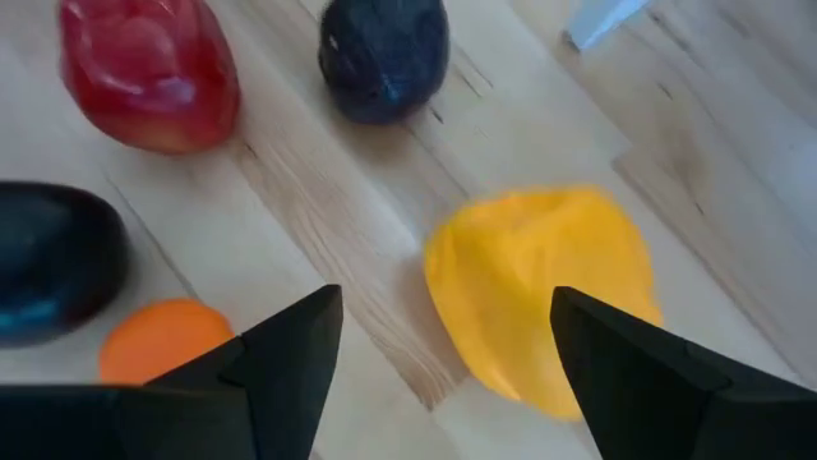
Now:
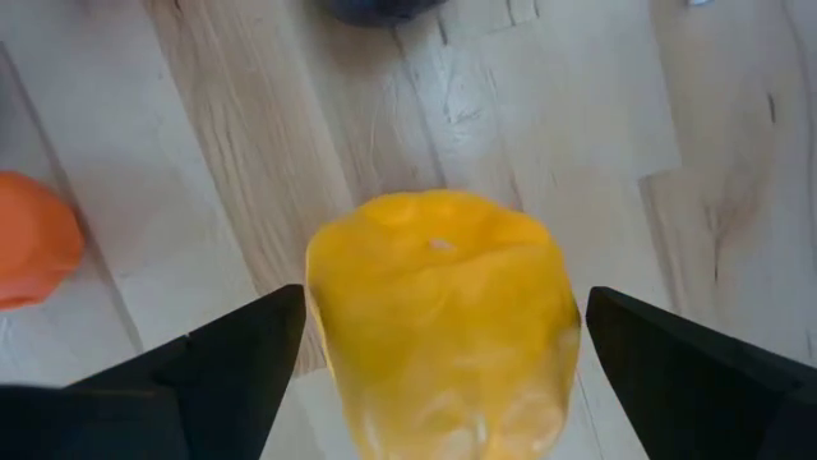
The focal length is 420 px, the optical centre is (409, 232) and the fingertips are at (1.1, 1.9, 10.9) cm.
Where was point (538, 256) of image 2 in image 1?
[588, 202]
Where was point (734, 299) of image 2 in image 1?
[722, 223]
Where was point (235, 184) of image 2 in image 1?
[334, 268]
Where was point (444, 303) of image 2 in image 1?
[547, 244]
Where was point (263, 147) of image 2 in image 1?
[345, 232]
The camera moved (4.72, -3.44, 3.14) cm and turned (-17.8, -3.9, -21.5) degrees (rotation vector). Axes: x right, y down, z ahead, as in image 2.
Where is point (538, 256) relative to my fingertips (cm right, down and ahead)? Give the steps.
Match in image 1: (588, 202)
Lens distortion: small
With the camera's turn undone = (588, 202) rotated by (17.8, 3.9, 21.5) degrees = (656, 145)
Disparity in x = 656 − 538 = 118 px
Pixels from centre = 656 − 409 = 247 px
Depth = (focal length × move right − pixels from centre × move ahead) ÷ disparity = (420 × 4.72 − 247 × 3.14) ÷ 118 = (1982.4 − 775.58) ÷ 118 = 1206.82 ÷ 118 = 10.2 cm
Right of the camera = (x − centre x) × depth ÷ focal length = (538 − 409) × 10.2 ÷ 420 = 3.1 cm
Down from the camera = (y − centre y) × depth ÷ focal length = (256 − 232) × 10.2 ÷ 420 = 0.6 cm
Offset = (right, down, depth) − fingertips = (3.1, 0.6, 10.2) − (1.1, 1.9, 10.9) = (2.0, -1.3, -0.7) cm
Would closing now pinch that exact spot? maybe
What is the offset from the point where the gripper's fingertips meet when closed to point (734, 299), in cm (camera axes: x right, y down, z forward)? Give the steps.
Match in image 1: (722, 223)
Lens distortion: small
With the camera's turn undone = (722, 223) rotated by (17.8, 3.9, 21.5) degrees = (777, 219)
Disparity in y = 219 − 299 = -80 px
Pixels from centre = 219 − 232 = -13 px
Depth = (focal length × move down − pixels from centre × move ahead) ÷ disparity = (420 × (-3.44) − (-13) × 3.14) ÷ (-80) = (-1444.8 − (-40.82)) ÷ (-80) = -1403.98 ÷ (-80) = 17.5 cm
Right of the camera ≈ 13.7 cm
Down from the camera ≈ 2.8 cm
Offset = (right, down, depth) − fingertips = (13.7, 2.8, 17.5) − (1.1, 1.9, 10.9) = (12.6, 0.9, 6.6) cm
Would closing now pinch that exact spot? no
